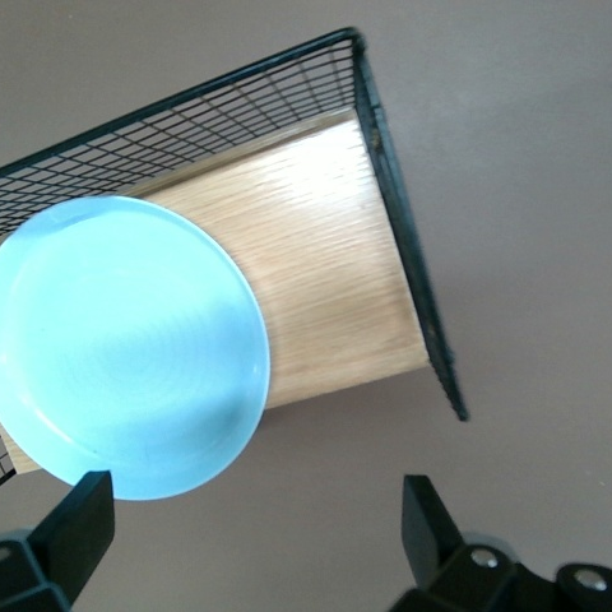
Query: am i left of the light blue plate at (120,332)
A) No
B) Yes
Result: A) No
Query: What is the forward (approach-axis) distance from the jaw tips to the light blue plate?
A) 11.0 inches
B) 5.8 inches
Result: B) 5.8 inches
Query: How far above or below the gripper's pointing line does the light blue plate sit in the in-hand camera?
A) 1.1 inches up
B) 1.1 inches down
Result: A) 1.1 inches up
